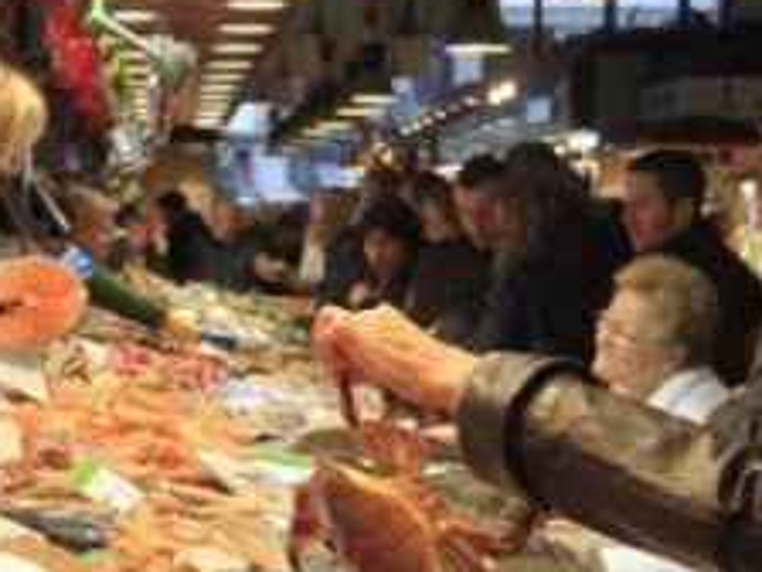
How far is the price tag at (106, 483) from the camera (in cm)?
505.7
